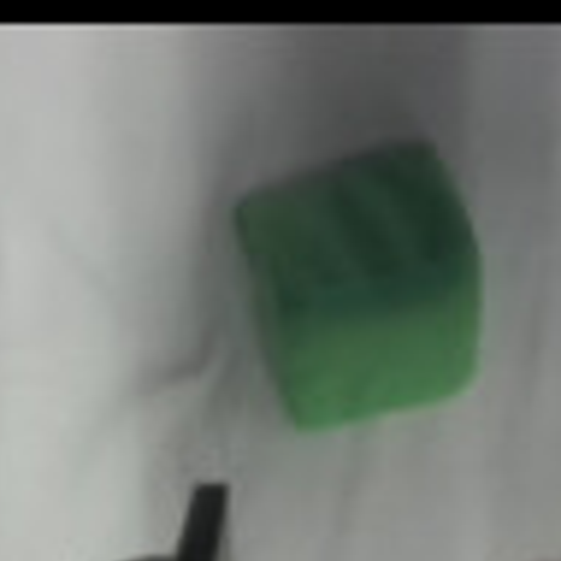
**Question:** Range to the green triangle at (357, 286)? Answer in inches.
**Answer:** 10.0

**Question:** What's the z-distance of point (209, 197) from the camera? Answer in inches.
**Answer:** 11.6

**Question:** Now find how far point (91, 315) is from the green triangle at (357, 286). Answer in inches.
**Answer:** 4.5

**Question:** Estimate the camera's range to point (487, 73). Answer in inches.
**Answer:** 11.6

**Question:** Determine whether point (91, 315) is positioned at a distance of less than 20 inches from the camera. Write 1 for yes and 0 for no.
**Answer:** 1

**Question:** Can you tell how far point (546, 115) is from the camera? Answer in inches.
**Answer:** 11.6

**Question:** From where this photo was taken, how far away is point (67, 351)? Answer in inches.
**Answer:** 11.7

**Question:** How much distance separates the camera from point (374, 363)? Answer in inches.
**Answer:** 10.4

